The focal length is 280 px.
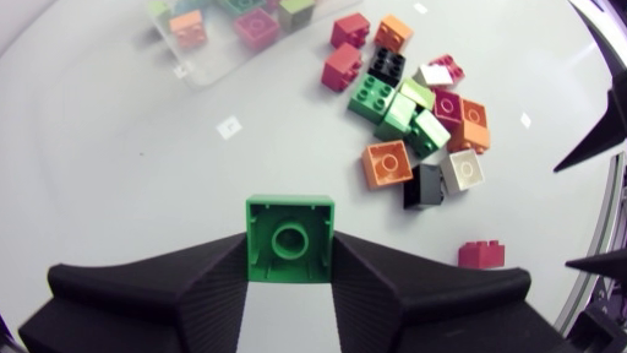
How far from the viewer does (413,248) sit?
0.22 meters

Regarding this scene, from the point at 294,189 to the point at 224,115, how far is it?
0.09m

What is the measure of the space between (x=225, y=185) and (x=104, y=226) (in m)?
0.12

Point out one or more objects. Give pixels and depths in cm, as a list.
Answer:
- green brick [290,237]: 10.7 cm

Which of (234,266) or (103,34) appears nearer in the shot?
(234,266)

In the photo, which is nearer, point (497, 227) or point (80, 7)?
point (497, 227)

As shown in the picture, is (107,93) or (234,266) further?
(107,93)

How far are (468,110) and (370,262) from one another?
9.34 inches

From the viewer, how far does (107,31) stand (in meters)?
0.24

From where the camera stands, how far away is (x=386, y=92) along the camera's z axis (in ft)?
0.73

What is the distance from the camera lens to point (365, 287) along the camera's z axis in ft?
0.21

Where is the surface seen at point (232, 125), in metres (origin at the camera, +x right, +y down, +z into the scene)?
(-0.069, -0.043, 0.227)

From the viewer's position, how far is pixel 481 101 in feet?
0.87

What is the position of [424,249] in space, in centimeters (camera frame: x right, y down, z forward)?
(9.5, 6.2, 21.8)

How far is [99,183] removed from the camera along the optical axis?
201mm

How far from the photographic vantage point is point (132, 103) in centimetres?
22.3

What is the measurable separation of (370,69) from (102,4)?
1.269 feet

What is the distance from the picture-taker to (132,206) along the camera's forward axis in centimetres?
20.0
